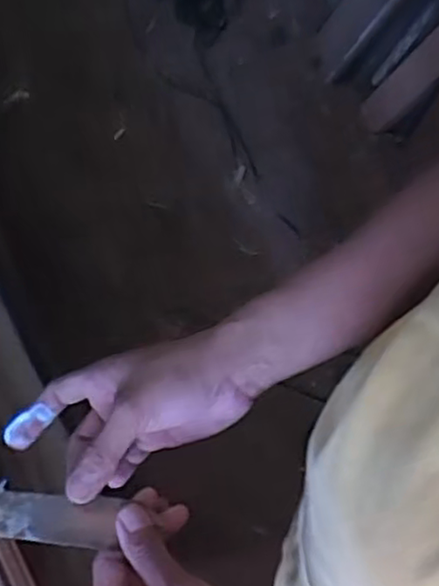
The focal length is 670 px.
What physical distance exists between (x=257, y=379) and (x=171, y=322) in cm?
114.2

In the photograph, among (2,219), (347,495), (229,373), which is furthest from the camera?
(2,219)

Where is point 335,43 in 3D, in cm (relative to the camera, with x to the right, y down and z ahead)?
(27.8, -59.9, 153.1)

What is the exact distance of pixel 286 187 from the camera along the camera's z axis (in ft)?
5.286

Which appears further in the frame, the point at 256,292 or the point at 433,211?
the point at 256,292

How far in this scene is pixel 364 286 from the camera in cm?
46.6

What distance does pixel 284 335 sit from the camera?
18.26 inches

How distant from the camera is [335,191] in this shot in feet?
5.310

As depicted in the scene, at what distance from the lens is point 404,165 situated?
133.9cm

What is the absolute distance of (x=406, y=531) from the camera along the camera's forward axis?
30.2cm

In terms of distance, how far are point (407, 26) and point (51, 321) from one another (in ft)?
3.324

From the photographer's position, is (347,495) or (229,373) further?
(229,373)

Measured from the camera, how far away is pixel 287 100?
1606mm

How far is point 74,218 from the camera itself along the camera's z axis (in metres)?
1.589

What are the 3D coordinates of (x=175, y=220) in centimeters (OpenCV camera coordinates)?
(-10.0, -17.6, 159.7)

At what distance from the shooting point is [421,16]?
1.358 meters

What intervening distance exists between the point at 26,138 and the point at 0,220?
10.97 inches

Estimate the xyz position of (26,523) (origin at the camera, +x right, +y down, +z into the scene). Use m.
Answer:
(-0.119, 0.144, 0.454)

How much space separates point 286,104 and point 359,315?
1.234 metres

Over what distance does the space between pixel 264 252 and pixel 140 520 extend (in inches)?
47.64

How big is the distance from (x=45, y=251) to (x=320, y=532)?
127.8cm

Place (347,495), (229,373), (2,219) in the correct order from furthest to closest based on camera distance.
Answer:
(2,219), (229,373), (347,495)

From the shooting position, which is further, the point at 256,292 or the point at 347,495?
the point at 256,292
